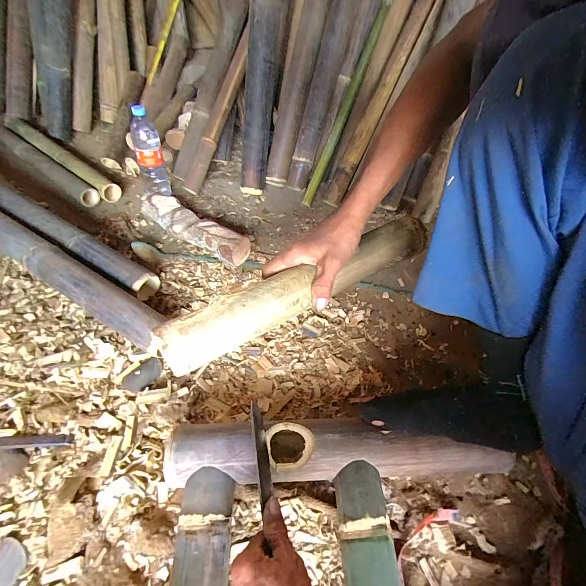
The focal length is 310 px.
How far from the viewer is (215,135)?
0.882 meters

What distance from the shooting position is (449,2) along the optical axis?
715 mm

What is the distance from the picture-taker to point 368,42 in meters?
0.806

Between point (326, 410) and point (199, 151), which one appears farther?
point (199, 151)

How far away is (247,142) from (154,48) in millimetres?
624

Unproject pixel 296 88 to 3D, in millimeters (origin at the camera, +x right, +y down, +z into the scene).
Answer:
(11, -579, 862)

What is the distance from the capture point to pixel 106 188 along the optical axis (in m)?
0.834

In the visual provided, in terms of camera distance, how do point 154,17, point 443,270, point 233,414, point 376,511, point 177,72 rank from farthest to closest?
point 177,72
point 154,17
point 233,414
point 376,511
point 443,270

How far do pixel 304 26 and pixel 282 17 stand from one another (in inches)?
2.60

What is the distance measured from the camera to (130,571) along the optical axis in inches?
15.11

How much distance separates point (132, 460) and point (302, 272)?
0.378 metres

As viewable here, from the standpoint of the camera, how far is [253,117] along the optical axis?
31.30 inches

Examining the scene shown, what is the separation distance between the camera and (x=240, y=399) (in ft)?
1.738

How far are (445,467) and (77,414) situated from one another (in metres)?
0.571

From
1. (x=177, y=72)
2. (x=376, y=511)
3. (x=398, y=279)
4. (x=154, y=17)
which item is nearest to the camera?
(x=376, y=511)

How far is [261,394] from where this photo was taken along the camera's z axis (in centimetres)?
53.3

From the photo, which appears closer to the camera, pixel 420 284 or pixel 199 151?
pixel 420 284

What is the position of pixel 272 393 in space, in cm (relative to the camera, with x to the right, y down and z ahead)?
(-3.6, 17.8, 54.2)

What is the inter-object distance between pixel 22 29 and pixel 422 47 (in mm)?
1245

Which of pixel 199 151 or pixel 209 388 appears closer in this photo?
pixel 209 388

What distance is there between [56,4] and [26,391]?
111.4 cm

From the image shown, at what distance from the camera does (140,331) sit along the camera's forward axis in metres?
0.530

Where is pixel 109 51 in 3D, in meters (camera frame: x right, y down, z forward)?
(-0.601, -0.792, 1.000)
